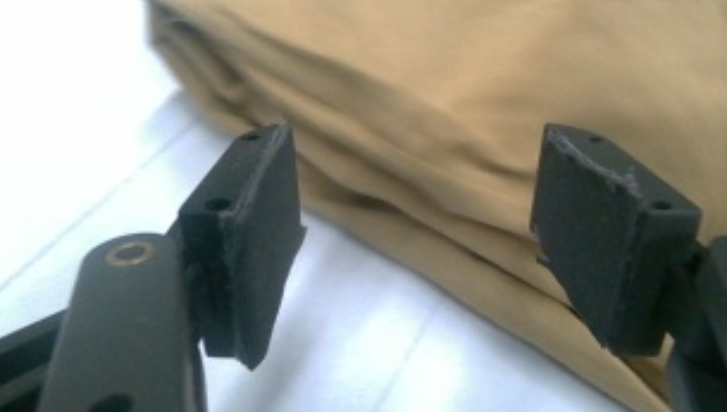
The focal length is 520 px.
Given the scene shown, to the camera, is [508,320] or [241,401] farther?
[508,320]

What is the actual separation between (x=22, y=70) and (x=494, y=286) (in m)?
0.155

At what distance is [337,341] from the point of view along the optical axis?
0.140 metres

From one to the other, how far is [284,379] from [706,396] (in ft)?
0.308

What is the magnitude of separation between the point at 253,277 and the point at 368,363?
0.213 feet

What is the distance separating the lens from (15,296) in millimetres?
128

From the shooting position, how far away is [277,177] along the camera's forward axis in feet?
0.324

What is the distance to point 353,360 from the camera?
0.138 m

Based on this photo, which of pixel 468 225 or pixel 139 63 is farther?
pixel 139 63

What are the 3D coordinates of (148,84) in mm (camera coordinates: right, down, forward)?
(-68, -38, 166)

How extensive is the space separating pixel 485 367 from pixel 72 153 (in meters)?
0.132

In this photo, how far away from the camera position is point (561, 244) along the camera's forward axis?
101 mm

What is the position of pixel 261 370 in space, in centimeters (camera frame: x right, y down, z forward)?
(-2.6, 4.2, 13.2)

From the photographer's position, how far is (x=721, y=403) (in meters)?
0.069

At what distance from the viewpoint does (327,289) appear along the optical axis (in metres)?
0.146

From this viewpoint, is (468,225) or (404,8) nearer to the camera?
(468,225)

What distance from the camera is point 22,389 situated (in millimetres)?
66
